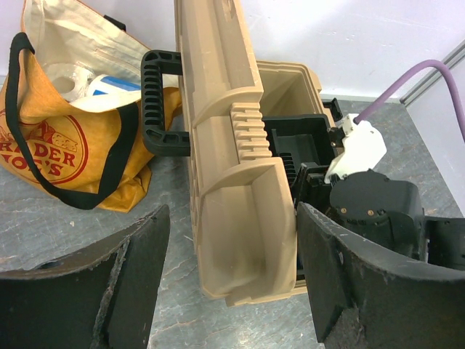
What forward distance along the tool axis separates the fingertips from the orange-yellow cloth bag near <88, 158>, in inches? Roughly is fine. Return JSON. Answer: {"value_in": 9}
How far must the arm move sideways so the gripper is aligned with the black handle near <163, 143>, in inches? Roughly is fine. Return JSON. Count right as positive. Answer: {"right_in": -3}
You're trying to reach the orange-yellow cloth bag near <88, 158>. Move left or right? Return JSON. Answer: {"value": "left"}
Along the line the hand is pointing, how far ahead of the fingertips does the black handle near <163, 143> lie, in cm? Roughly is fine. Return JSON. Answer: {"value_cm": 13}
